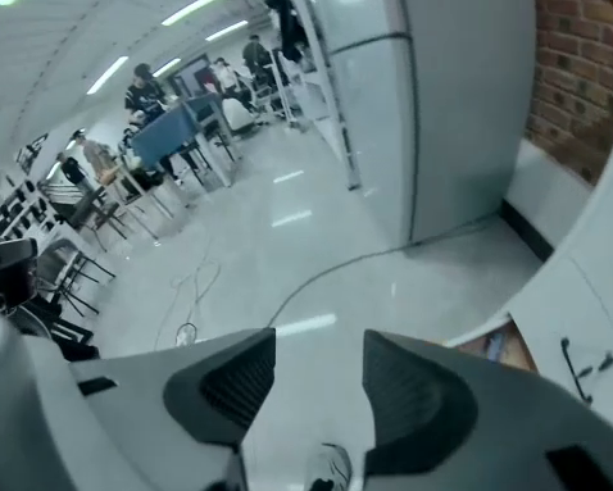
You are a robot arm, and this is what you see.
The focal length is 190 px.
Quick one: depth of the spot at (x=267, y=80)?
From the viewpoint of this photo, the spot at (x=267, y=80) is 95.7 in away.
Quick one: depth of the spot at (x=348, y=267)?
From the viewpoint of this photo, the spot at (x=348, y=267) is 29.8 in away.
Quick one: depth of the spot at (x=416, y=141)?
From the viewpoint of this photo, the spot at (x=416, y=141) is 15.3 in away.
